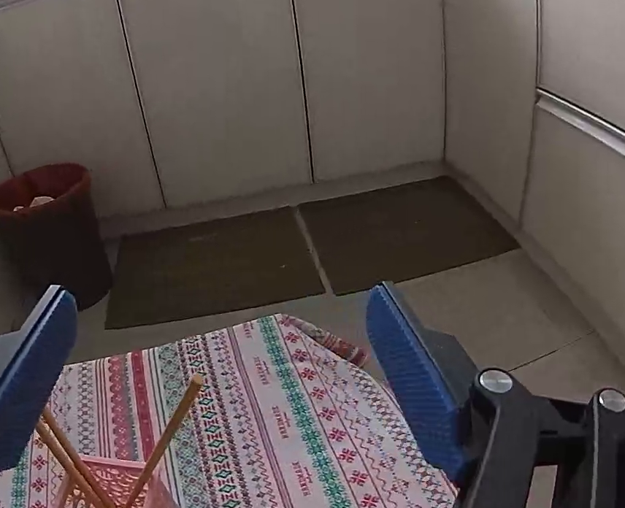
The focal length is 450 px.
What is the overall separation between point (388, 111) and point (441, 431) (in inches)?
45.32

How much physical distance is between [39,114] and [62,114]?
62 millimetres

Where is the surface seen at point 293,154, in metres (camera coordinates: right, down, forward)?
(-0.047, -0.258, 1.154)

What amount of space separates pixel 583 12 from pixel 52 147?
47.42 inches

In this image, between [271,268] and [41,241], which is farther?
[271,268]

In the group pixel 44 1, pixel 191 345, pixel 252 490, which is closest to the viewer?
pixel 252 490

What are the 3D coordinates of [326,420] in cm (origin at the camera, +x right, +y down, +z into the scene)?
(2.0, 17.4, 44.9)

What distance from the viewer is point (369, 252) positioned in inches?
43.25

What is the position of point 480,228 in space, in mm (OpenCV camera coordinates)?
(442, -53, 1127)

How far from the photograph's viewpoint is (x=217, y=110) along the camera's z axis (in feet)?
3.382

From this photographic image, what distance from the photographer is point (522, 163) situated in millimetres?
908

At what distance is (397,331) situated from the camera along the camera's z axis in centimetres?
10.5

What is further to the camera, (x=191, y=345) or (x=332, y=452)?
(x=191, y=345)

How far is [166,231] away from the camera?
121.8 centimetres

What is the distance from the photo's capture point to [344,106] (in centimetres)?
110.9

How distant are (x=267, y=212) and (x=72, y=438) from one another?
0.924 m

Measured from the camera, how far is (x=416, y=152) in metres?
1.244

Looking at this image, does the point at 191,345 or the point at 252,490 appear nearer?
the point at 252,490

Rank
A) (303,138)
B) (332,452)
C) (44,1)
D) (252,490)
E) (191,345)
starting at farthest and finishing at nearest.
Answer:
(303,138) → (44,1) → (191,345) → (332,452) → (252,490)

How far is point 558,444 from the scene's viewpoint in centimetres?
7.5

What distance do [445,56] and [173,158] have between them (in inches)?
30.44

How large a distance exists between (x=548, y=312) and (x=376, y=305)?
0.908m

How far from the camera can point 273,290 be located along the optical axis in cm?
100.8
